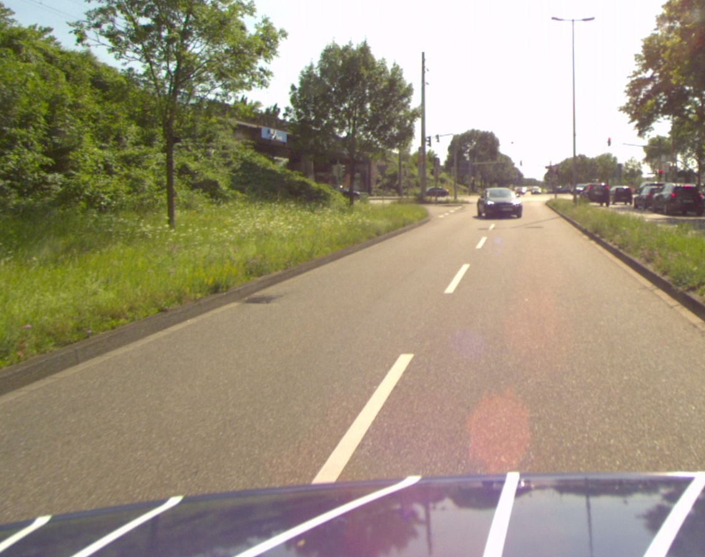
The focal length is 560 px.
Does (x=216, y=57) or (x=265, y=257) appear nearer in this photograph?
(x=265, y=257)

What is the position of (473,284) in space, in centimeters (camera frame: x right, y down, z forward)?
(209, 14, 935)

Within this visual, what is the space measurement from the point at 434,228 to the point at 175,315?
15.8 metres

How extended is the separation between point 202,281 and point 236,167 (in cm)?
1819

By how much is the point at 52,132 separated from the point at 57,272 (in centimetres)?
943

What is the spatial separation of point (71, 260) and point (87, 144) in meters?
8.75

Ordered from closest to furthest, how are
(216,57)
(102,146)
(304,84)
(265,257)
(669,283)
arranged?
(669,283)
(265,257)
(216,57)
(102,146)
(304,84)

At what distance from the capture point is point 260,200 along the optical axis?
23062mm

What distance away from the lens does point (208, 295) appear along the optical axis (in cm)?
855

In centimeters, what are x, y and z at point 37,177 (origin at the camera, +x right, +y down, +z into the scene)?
(-713, -259, 1603)

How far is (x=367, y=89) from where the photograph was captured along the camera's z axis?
3105 cm

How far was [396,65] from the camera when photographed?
89.1ft

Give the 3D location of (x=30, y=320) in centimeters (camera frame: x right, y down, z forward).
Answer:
(-302, 34, 693)

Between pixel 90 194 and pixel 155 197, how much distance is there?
1.99 m

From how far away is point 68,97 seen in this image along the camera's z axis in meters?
17.9

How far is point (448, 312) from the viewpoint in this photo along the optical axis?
7.59 meters

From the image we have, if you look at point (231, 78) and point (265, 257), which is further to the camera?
point (231, 78)

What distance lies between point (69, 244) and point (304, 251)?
433 cm

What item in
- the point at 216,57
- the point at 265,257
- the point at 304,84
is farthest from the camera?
the point at 304,84

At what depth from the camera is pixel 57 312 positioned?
726 centimetres

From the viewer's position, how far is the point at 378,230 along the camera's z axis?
1747cm

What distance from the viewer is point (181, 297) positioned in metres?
8.07

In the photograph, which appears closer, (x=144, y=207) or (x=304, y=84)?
(x=144, y=207)
